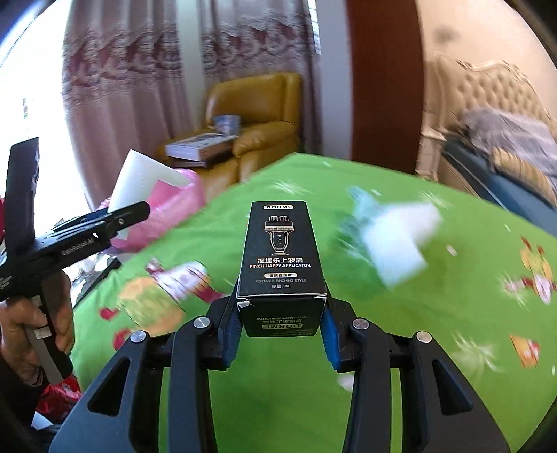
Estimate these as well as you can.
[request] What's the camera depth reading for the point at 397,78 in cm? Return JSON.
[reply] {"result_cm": 51.3}
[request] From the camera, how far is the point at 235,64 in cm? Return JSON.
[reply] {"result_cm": 152.1}
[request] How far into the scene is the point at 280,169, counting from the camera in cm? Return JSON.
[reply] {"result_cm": 44.3}
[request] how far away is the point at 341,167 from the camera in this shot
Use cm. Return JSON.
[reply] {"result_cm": 42.7}
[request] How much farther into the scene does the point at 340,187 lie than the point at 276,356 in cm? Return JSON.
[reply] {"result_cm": 20.7}
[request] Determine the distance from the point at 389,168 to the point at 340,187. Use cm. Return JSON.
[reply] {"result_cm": 51.2}
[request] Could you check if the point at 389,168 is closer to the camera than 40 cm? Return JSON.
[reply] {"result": false}
